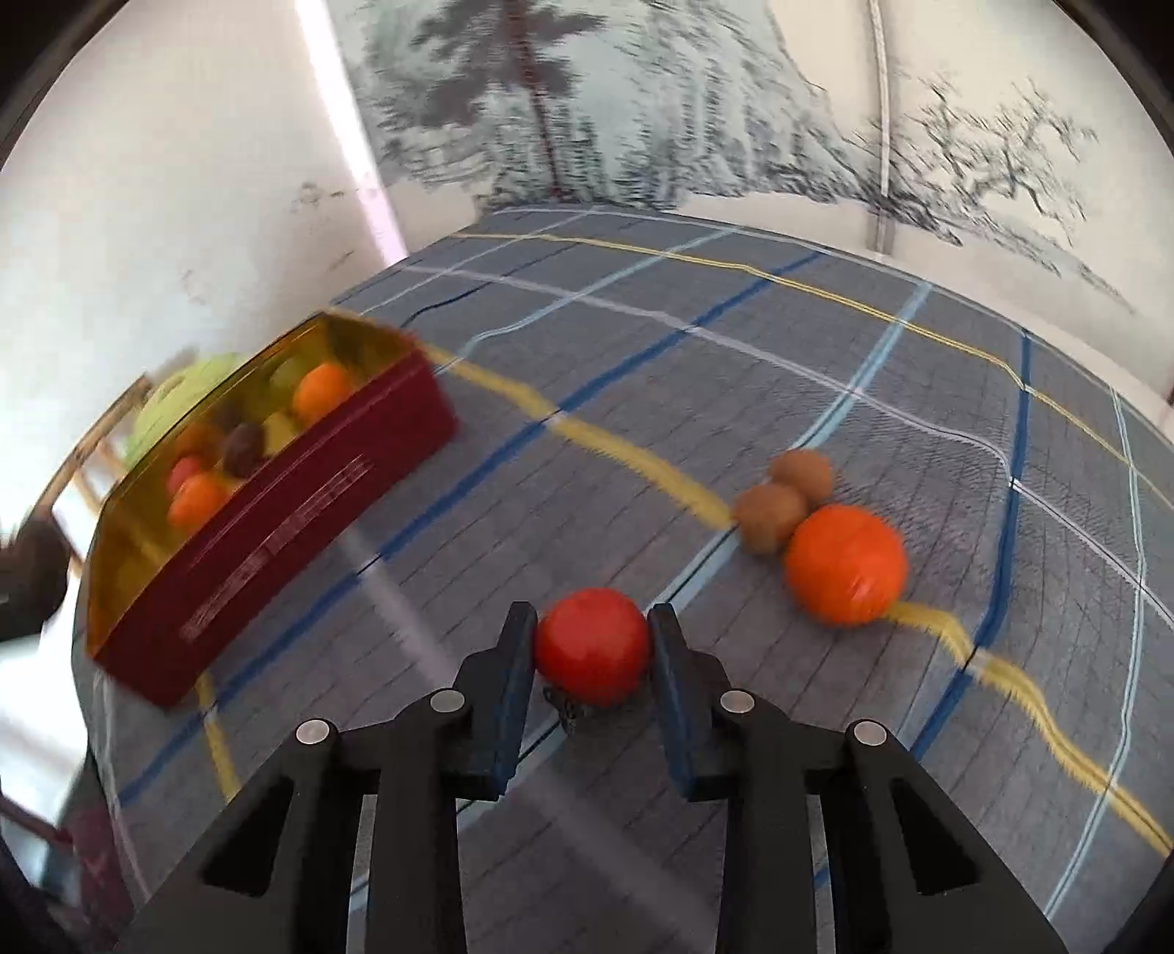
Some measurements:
If a bug swapped left and right in a detector, which object would it wrongly call the right one, the larger orange fruit at (844,563) or the small red fruit at (593,646)?
Answer:
the small red fruit
If the small red fruit at (593,646) were pushed sideways until it fit snugly against the larger orange fruit at (844,563), which way would it travel in the photo, right or left?
Answer:
right
